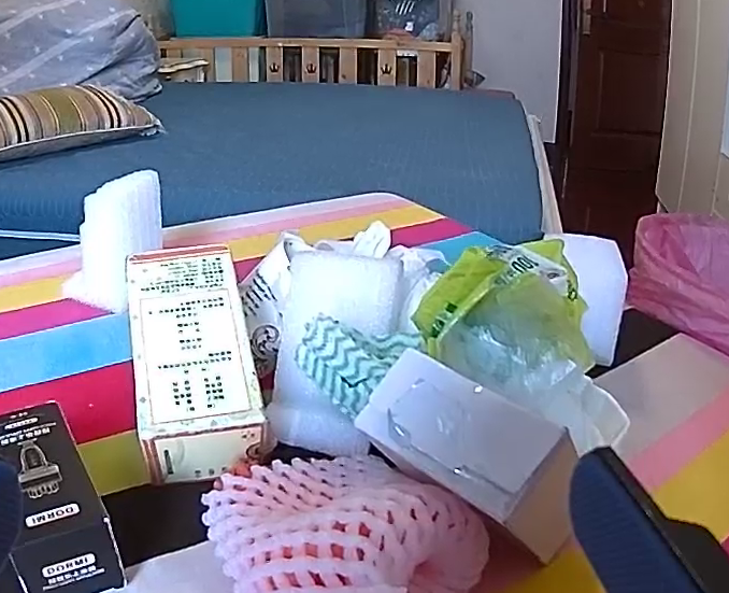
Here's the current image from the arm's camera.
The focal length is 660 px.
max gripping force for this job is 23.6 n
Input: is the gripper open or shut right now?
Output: open, fingers wide apart
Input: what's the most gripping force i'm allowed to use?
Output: you can use up to 23.6 n of gripping force.
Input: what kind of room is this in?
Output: it looks like a bedroom, with a bed right behind the cluttered surface.
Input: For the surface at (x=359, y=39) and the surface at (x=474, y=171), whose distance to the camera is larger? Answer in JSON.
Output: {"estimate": "surface at (x=359, y=39)"}
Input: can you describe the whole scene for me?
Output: a pile of packaging sits on a brightly striped surface, including a few boxes, white foam pieces, crumpled plastic and a pink foam net. behind it there's a bed with a blue cover and some pillows, plus storage bins past a wooden rail. a pink plastic bag is off to the right and there's a dark wooden door in the back.
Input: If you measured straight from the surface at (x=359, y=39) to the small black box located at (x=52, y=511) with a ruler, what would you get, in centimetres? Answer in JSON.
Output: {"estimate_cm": 338.7}
